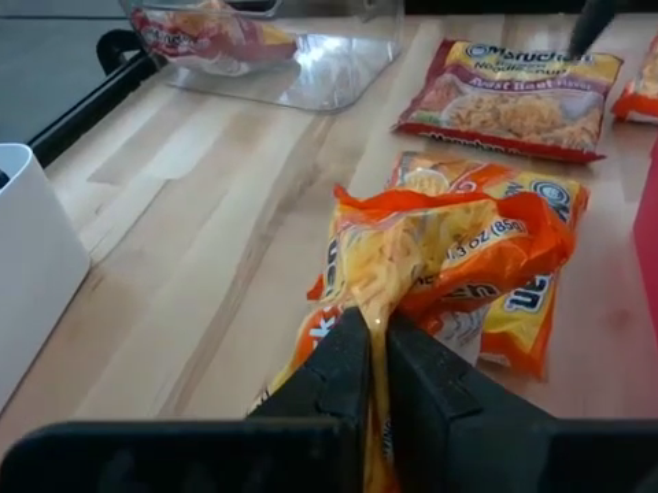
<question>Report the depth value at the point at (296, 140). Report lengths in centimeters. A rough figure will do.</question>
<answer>I'd say 37 centimeters.</answer>
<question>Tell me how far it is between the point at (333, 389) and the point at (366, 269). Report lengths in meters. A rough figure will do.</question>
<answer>About 0.04 meters.</answer>
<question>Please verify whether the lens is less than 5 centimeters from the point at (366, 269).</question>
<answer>no</answer>
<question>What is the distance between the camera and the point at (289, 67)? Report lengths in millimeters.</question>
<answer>That's 388 millimeters.</answer>
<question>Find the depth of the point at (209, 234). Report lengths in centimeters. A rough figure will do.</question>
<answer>I'd estimate 30 centimeters.</answer>
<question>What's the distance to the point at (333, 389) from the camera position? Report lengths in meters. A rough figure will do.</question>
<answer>The depth is 0.07 meters.</answer>
